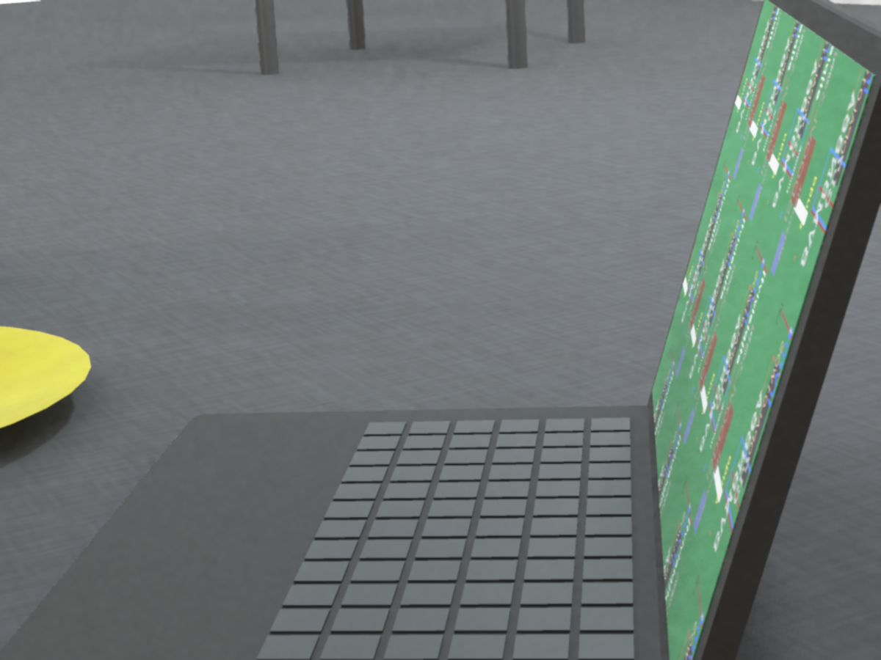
Query: In terms of distance to the camera, which is greater: the point at (119, 100) or the laptop located at (529, 484)?
Result: the point at (119, 100)
Query: Work out how far the point at (62, 261) is from the laptop located at (529, 484). Use centimeters.
Result: ~61.0 cm
Query: Could you figure out which of the point at (39, 474) and the point at (62, 261) is farther away?
Result: the point at (62, 261)
Query: Which is farther out, the point at (728, 100) or the point at (309, 471)?
Result: the point at (728, 100)
Query: Can you estimate how far the point at (300, 493) is from the point at (119, 100) in centimeters?
Result: ~162.0 cm
